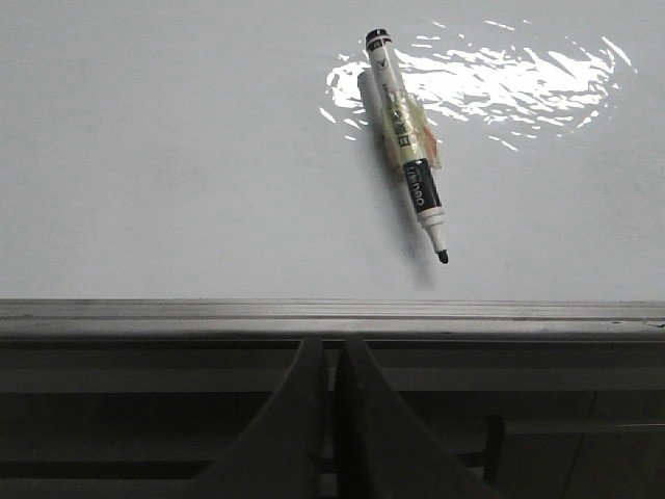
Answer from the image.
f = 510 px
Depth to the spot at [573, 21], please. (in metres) Approximately 0.333 metres.
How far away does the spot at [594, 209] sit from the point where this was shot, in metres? Approximately 0.304 metres.
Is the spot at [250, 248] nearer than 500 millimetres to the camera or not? yes
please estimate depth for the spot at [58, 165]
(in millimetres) Approximately 284 millimetres.
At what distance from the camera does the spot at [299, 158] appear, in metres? The spot at [299, 158] sits about 0.297 metres away.
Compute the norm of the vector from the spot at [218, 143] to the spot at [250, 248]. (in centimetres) Estimated: 6.5 centimetres.
